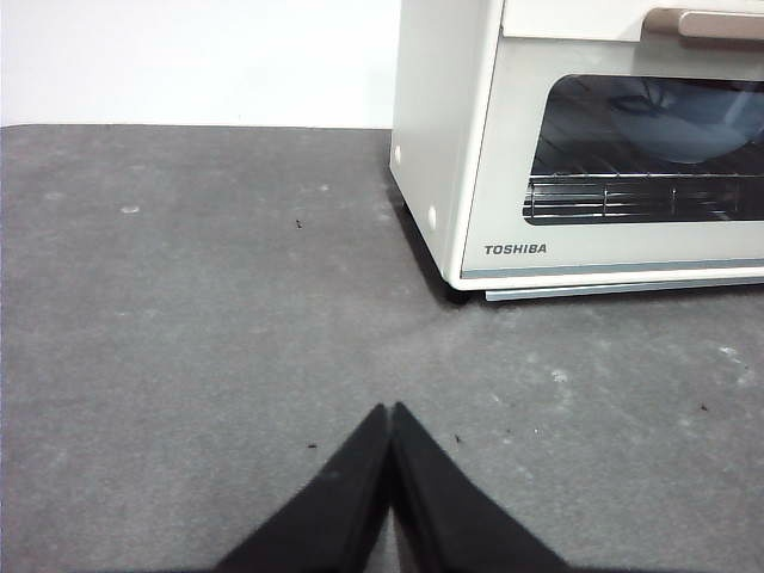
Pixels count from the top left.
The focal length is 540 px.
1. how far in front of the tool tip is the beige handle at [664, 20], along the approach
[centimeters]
18.5 cm
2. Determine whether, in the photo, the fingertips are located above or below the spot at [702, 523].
above
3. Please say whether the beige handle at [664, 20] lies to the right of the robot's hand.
yep
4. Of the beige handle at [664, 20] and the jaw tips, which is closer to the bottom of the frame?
the jaw tips
